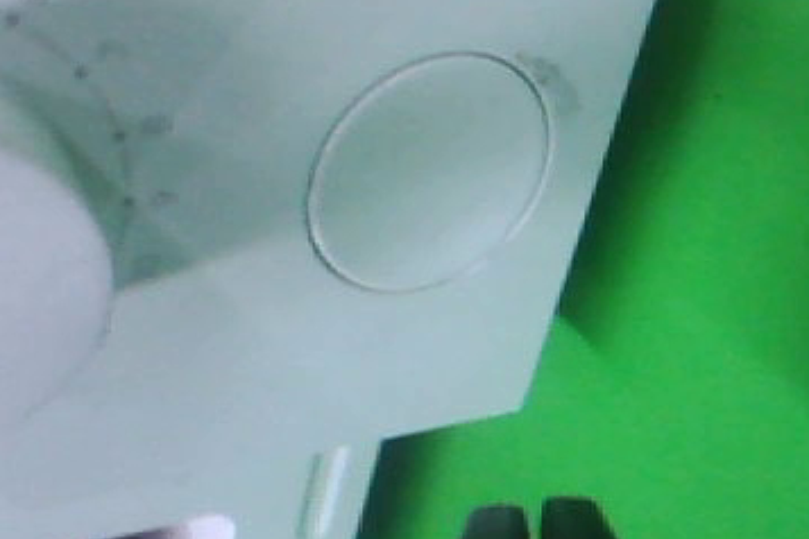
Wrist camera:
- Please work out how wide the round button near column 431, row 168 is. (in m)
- 0.034 m
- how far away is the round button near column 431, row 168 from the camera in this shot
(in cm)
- 14.1 cm
